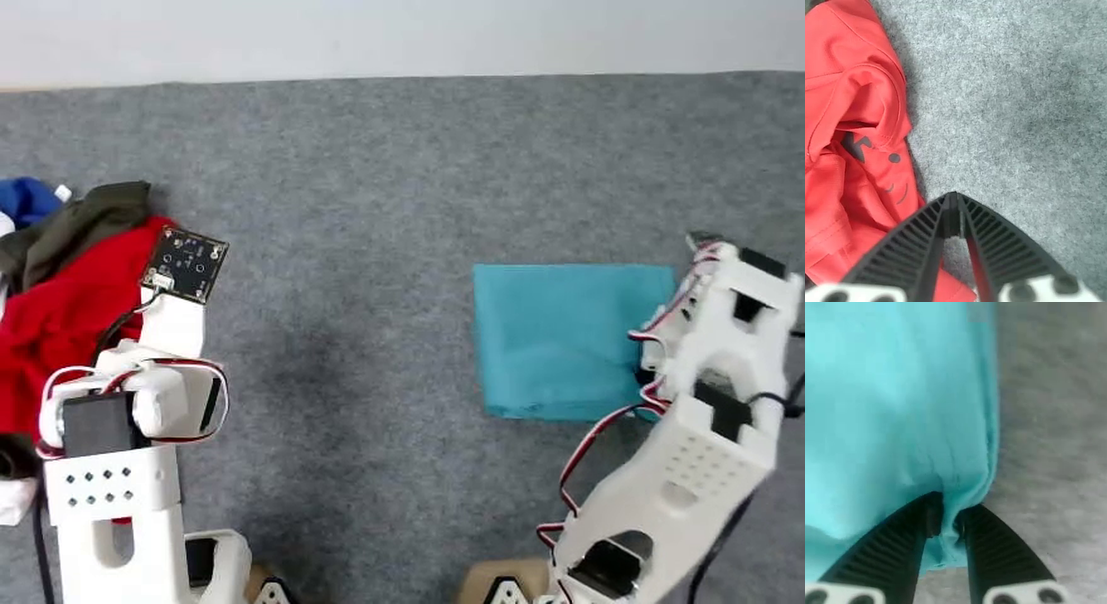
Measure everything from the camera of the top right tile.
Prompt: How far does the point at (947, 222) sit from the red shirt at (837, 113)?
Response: 4.9 in

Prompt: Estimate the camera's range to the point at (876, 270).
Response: 3.3 in

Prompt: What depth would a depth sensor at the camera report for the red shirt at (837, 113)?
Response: 7.8 in

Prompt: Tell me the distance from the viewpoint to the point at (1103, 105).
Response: 8.4 in

